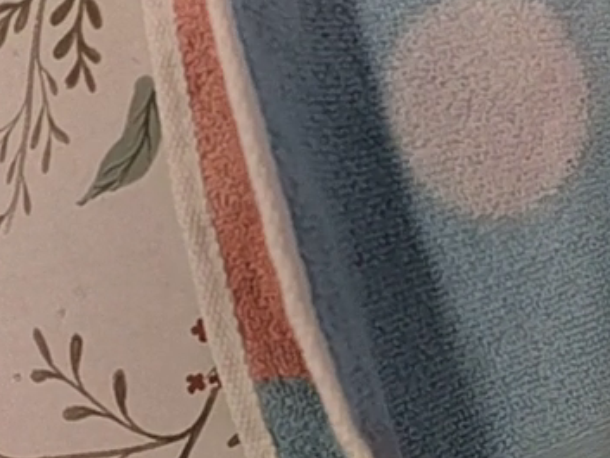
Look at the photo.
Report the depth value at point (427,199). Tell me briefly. Roughly 110 millimeters.
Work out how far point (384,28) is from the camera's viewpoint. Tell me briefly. 110 millimeters from the camera.
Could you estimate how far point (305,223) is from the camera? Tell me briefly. 106 millimeters or so.
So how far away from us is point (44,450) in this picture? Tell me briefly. Point (44,450) sits about 111 millimeters away.
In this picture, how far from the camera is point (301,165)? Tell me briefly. Depth: 107 millimeters.
